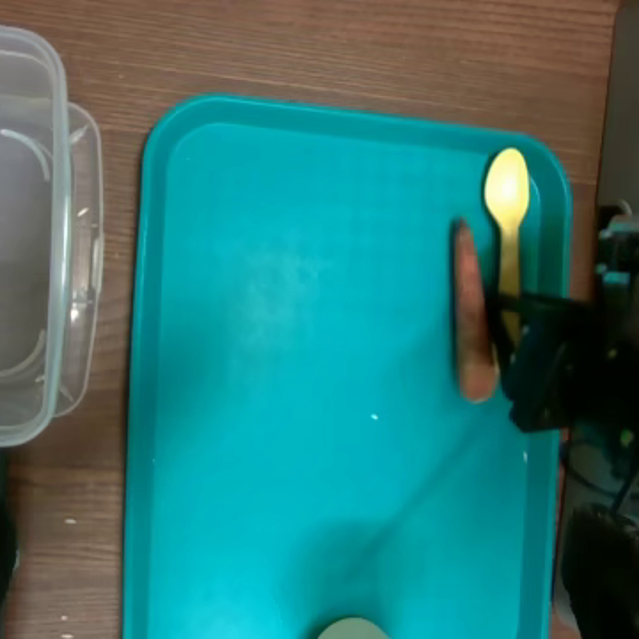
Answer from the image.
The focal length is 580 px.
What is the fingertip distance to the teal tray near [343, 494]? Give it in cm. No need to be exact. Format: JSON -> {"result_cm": 32}
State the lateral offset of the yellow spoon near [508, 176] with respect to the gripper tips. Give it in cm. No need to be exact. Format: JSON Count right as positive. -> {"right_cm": 15}
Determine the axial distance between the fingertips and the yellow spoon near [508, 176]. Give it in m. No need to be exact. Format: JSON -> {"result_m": 0.34}
